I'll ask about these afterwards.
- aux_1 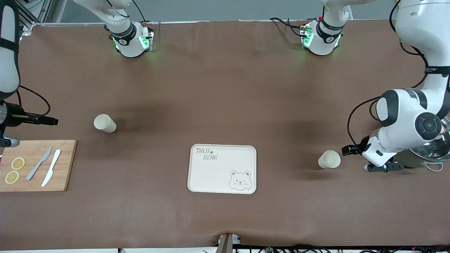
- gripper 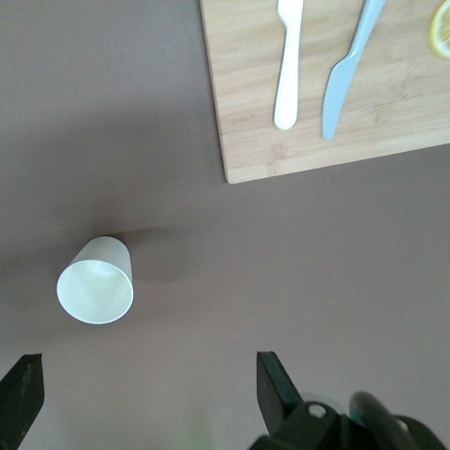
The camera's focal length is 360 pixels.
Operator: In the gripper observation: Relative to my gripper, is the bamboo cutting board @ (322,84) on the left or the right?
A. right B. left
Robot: A
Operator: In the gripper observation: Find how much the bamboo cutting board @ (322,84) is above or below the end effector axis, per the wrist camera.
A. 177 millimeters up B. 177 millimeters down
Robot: A
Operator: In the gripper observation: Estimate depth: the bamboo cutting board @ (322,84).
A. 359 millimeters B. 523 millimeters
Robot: A
